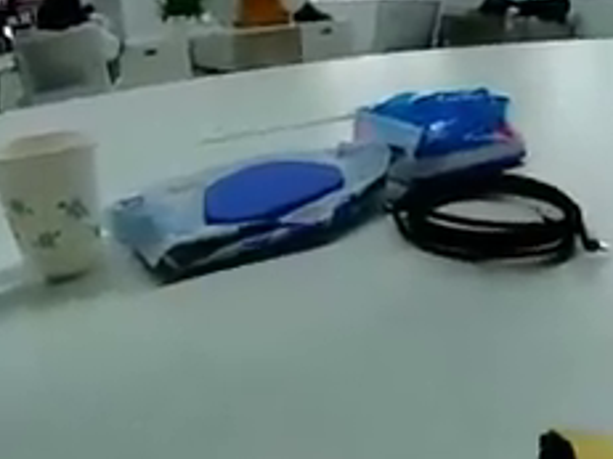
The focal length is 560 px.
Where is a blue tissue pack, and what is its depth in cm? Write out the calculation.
Location: (282, 202)
Opposite edges: (121, 241), (386, 176)
Size in pixels = sqrt((386 - 121)^2 + (241 - 176)^2) = 273 px
Actual size: about 19.2 cm
Depth = focal length * actual size / size in pixels = 560 * 19.2 / 273 = 39.4 cm
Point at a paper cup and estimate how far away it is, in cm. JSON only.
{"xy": [46, 171], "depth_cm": 31.7}
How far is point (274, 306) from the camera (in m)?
0.289
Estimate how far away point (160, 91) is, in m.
1.116
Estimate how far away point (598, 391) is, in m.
0.180
